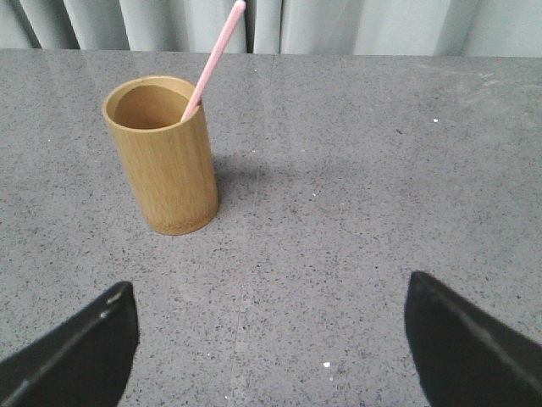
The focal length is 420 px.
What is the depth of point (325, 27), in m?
0.64
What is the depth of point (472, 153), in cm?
48.7
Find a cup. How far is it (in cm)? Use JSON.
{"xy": [166, 157], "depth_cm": 33.2}
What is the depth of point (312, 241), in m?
0.40
